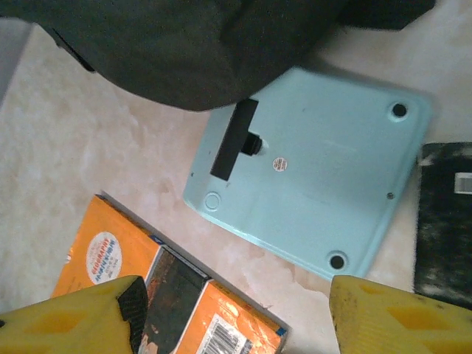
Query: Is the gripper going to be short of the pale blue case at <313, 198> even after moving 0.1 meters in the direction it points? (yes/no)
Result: No
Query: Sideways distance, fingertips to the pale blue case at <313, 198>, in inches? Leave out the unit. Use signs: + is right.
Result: +1.8
